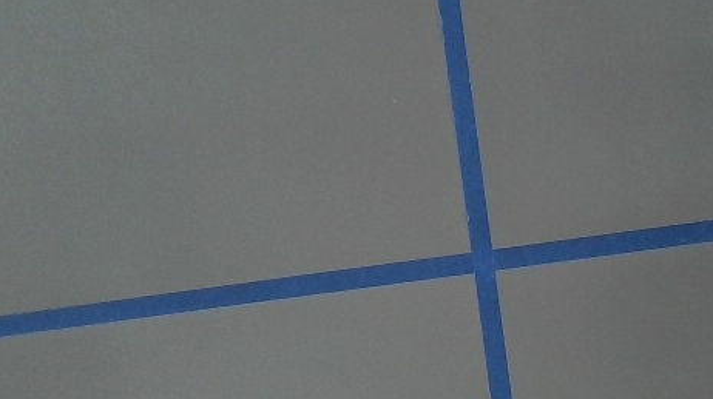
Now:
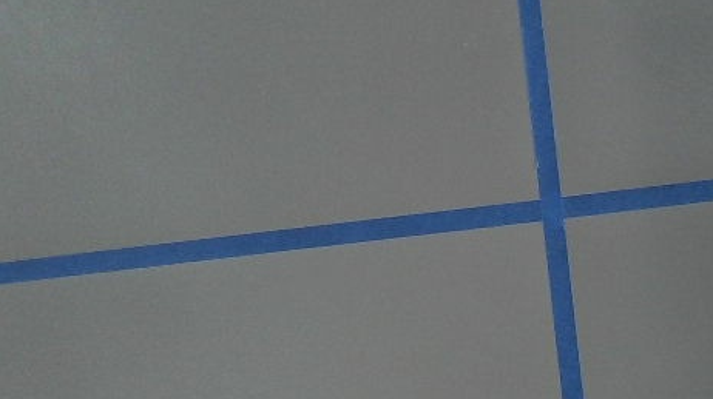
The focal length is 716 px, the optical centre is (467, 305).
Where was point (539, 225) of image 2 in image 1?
[471, 277]
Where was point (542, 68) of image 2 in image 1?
[470, 123]
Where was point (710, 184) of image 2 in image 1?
[640, 233]
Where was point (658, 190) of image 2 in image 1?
[587, 240]
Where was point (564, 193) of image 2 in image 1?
[494, 246]
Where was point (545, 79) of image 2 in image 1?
[474, 134]
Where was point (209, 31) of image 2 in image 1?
[147, 95]
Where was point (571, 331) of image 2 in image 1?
[505, 380]
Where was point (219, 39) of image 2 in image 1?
[157, 103]
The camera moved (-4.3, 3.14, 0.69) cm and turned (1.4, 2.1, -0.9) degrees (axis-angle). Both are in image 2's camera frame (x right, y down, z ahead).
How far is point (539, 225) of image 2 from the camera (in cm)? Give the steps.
Match in image 1: (471, 277)
Lens distortion: small
Without the rotation = (471, 277) rotated by (-1.4, -2.1, 0.9) degrees = (445, 294)
Shift in x = 445 − 539 = -94 px
Pixels from centre = 445 − 467 = -22 px
Depth = (focal length × move right − pixels from centre × move ahead) ÷ shift = (716 × (-4.3) − (-22) × 0.69) ÷ (-94) = (-3078.8 − (-15.18)) ÷ (-94) = -3063.62 ÷ (-94) = 32.6 cm
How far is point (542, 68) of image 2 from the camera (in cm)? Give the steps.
Match in image 1: (470, 123)
Lens distortion: small
Without the rotation = (470, 123) rotated by (-1.4, -2.1, 0.9) degrees = (447, 141)
Shift in x = 447 − 542 = -95 px
Pixels from centre = 447 − 467 = -20 px
Depth = (focal length × move right − pixels from centre × move ahead) ÷ shift = (716 × (-4.3) − (-20) × 0.69) ÷ (-95) = (-3078.8 − (-13.8)) ÷ (-95) = -3065 ÷ (-95) = 32.3 cm
